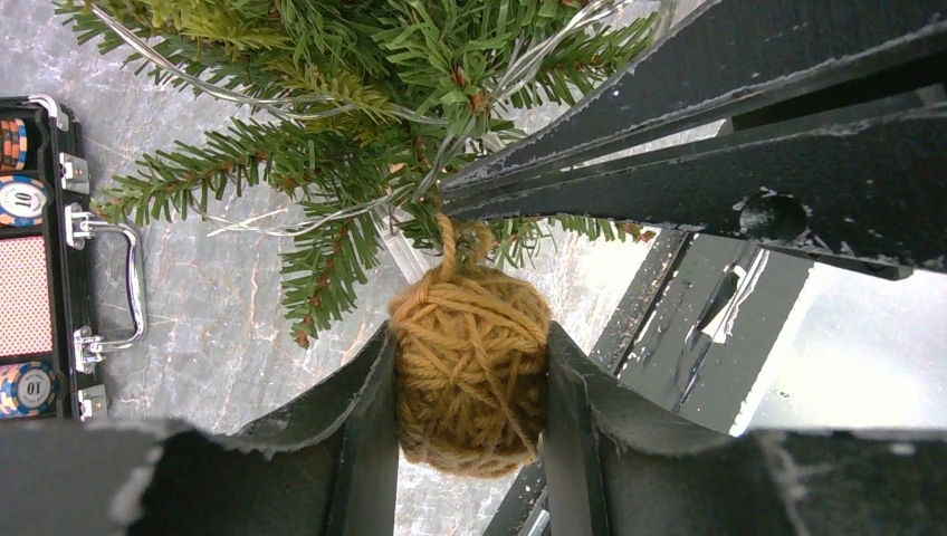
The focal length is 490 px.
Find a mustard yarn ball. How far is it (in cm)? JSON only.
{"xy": [469, 391], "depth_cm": 11.1}
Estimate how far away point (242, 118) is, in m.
0.412
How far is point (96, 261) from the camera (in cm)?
39.4
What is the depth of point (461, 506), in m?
0.413
